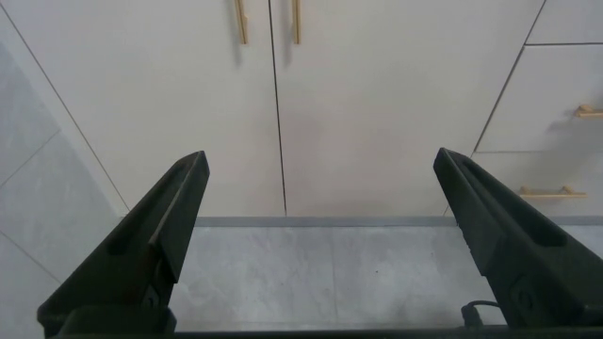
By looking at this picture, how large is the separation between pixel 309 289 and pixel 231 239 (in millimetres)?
257

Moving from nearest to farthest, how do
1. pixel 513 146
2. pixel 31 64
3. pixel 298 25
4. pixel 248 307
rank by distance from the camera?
pixel 298 25
pixel 31 64
pixel 513 146
pixel 248 307

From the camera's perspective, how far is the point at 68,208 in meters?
0.624

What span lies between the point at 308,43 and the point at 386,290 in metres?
0.588

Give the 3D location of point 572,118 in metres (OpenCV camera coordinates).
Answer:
(0.513, -0.106, 0.569)

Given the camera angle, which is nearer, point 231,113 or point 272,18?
point 272,18

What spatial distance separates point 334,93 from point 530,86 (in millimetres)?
342

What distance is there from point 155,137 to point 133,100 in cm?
8.6

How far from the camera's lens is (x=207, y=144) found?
62.4 cm

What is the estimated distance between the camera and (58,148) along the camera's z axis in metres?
0.596

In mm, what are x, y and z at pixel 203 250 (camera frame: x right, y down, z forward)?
(-259, 205, 826)

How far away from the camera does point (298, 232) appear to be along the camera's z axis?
0.865 meters

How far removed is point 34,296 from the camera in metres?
0.561

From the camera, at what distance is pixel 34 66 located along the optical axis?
1.693ft

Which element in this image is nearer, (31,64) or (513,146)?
(31,64)

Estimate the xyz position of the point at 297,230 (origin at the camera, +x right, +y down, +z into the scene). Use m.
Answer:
(-0.008, 0.159, 0.871)

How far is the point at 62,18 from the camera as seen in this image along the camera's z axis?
0.462m

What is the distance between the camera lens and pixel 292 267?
0.788 meters

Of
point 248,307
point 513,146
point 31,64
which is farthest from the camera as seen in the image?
point 248,307

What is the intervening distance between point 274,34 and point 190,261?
2.006 feet

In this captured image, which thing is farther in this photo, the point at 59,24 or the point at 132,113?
the point at 132,113

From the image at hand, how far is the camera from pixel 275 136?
0.607 metres

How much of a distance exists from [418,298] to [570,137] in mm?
465
